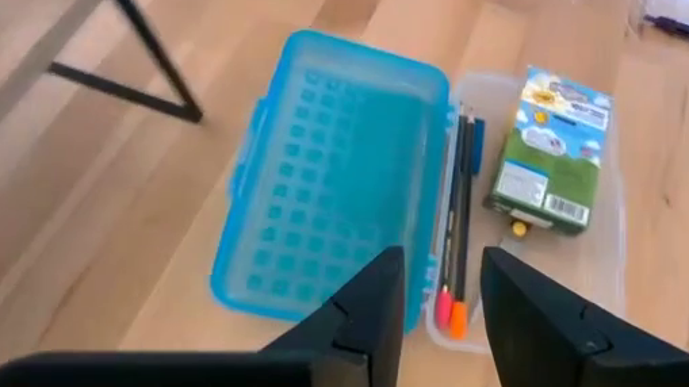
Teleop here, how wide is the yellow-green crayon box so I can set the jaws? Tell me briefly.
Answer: A gripper closing on the yellow-green crayon box needs an opening of about 0.072 m.
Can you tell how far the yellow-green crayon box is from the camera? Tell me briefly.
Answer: The camera sees the yellow-green crayon box at a depth of 0.315 m.
